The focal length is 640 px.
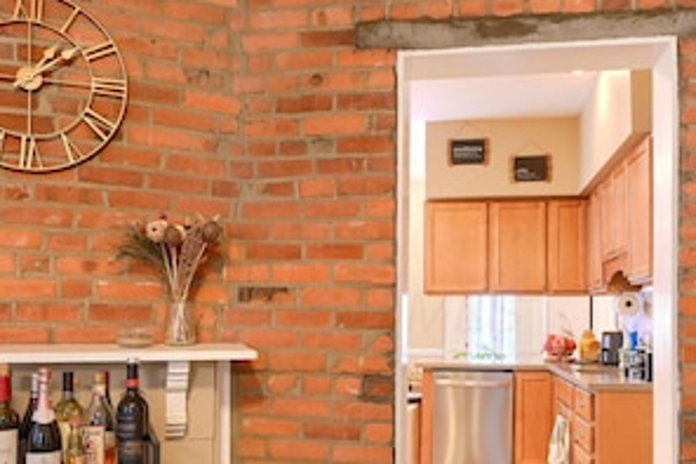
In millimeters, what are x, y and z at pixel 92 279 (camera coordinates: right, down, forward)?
(-825, 164, 2117)

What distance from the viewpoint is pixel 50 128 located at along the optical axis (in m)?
2.14

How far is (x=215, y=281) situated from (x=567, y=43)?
55.7 inches

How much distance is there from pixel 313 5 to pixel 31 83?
95cm

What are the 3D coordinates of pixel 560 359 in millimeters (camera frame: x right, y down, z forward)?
(1708, 1030, 4994)

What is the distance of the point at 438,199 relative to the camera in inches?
220

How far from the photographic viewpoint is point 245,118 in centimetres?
234

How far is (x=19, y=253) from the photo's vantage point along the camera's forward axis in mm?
2066

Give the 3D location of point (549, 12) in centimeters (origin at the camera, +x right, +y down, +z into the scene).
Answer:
(66, -70, 217)

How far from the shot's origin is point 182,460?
2.06 m

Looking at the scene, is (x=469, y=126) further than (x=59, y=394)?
Yes

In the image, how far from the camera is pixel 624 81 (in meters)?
3.67

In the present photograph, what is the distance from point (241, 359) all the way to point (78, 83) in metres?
1.03

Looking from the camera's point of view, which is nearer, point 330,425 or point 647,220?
point 330,425

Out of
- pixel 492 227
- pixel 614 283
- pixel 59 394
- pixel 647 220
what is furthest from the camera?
pixel 492 227

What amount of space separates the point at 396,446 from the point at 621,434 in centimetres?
171

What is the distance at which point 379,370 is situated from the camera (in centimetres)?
214

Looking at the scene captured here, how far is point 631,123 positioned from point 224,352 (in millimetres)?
2592

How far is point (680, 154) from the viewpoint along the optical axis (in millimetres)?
2022

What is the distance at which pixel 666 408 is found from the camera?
6.56 ft

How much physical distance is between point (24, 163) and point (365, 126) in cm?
110

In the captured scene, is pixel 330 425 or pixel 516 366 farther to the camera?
pixel 516 366

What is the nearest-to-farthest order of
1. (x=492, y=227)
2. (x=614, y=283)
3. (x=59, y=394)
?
(x=59, y=394) < (x=614, y=283) < (x=492, y=227)
